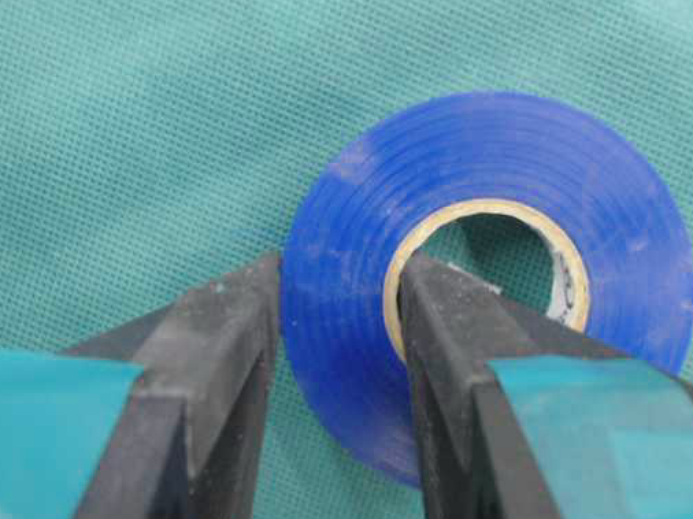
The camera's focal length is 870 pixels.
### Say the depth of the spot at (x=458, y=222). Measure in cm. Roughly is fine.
about 17 cm

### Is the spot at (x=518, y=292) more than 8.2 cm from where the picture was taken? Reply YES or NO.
YES

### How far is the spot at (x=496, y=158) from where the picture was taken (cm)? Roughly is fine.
about 14 cm

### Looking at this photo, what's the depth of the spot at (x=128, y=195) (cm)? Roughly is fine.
about 17 cm

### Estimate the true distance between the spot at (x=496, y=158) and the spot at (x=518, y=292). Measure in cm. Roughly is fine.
about 4 cm

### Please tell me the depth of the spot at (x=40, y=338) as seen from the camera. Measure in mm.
about 180 mm

